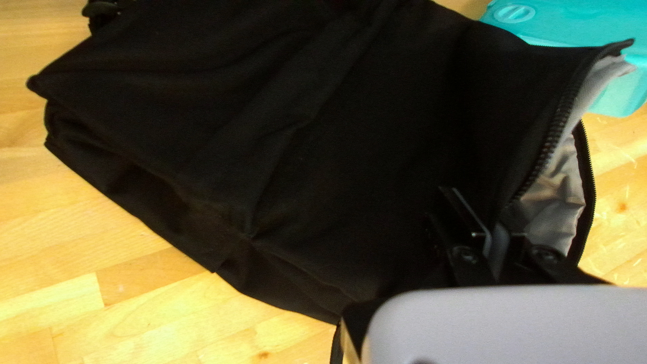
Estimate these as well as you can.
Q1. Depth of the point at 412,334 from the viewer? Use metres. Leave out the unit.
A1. 0.072

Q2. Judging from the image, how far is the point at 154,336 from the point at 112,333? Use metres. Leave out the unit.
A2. 0.029

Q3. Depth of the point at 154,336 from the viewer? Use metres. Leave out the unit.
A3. 0.274

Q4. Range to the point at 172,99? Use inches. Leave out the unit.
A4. 8.5

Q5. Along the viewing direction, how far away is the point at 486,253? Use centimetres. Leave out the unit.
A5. 12.1

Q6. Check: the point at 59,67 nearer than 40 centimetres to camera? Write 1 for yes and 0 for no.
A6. 1

